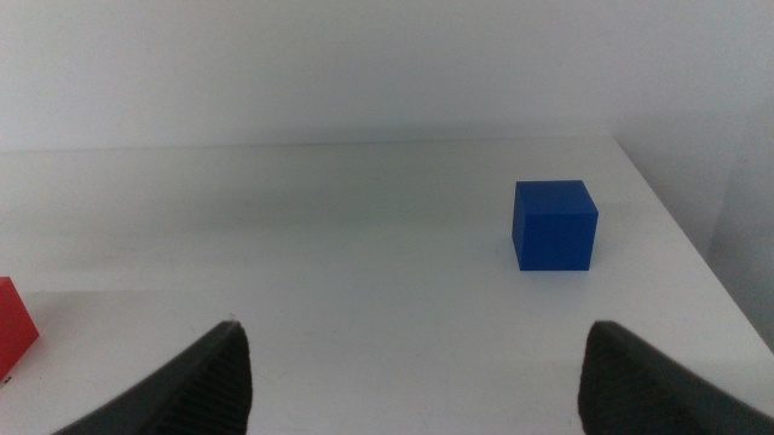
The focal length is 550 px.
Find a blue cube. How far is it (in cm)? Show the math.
Position in the image: (555, 226)
Edge pixels: (555, 180), (555, 270)
Span in the image = 270 - 180 = 90 px
Physical span: about 6.9 cm
Distance = focal length * physical span / span in the image = 550 * 6.9 / 90 = 42.2 cm
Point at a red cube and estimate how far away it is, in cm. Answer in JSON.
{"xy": [12, 325], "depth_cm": 34.7}
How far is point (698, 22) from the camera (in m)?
0.557
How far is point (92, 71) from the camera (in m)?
0.621
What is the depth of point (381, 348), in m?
0.358
